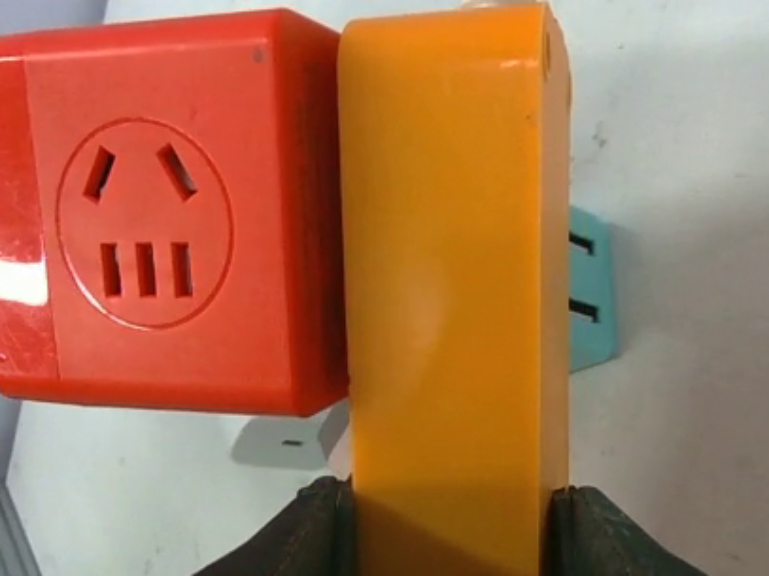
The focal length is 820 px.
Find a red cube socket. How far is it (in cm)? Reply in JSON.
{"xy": [146, 131], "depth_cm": 11.6}
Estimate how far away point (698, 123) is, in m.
0.20
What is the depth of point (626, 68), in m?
0.22
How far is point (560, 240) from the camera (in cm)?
12.5
